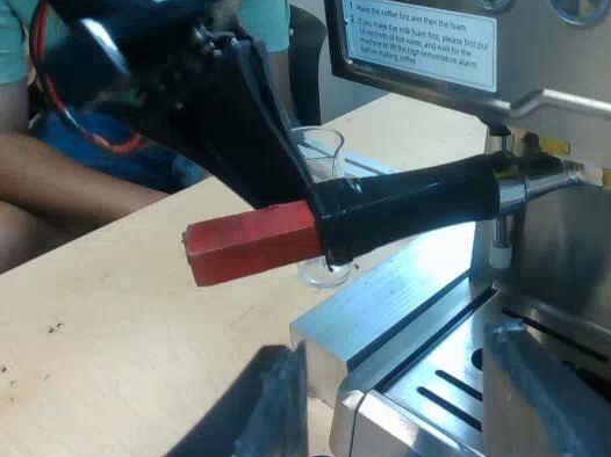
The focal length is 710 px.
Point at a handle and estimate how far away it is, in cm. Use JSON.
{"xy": [362, 215], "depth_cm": 26.2}
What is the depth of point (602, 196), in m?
0.363
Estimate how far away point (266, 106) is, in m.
0.291
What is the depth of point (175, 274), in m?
0.568
